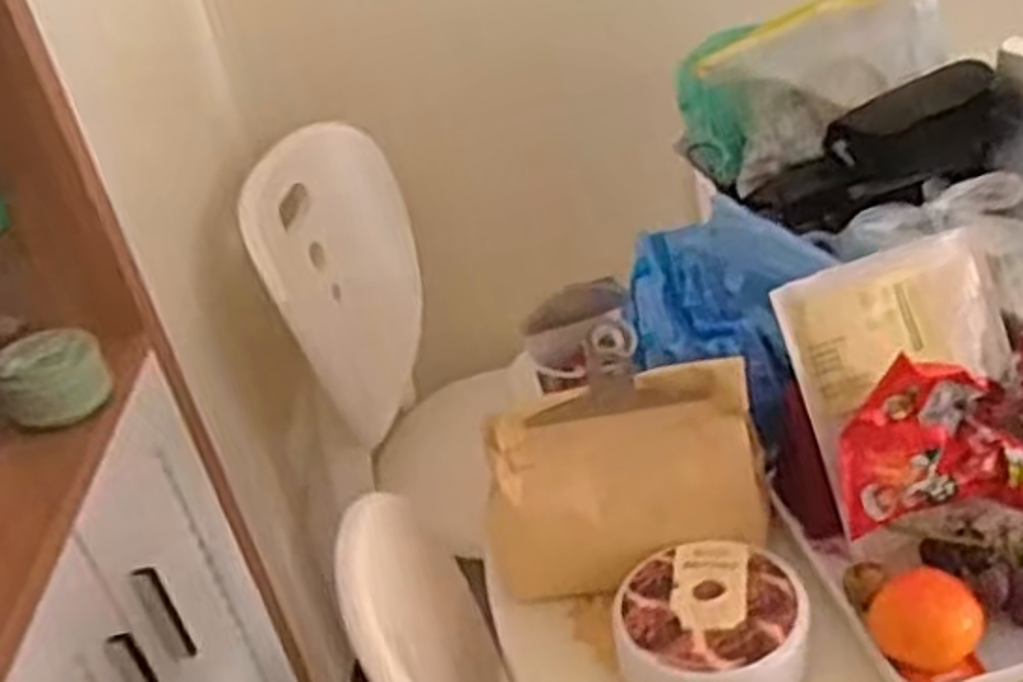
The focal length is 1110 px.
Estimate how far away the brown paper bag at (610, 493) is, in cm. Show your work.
Edge pixels: (485, 517), (760, 448)
Physical size ~ 22.3 cm
Size in the image = sqrt((760 - 485)**2 + (517 - 448)**2) = 284 px
Distance from the camera = focal length * physical size / size in the image = 1110 * 22.3 / 284 = 87.2 cm
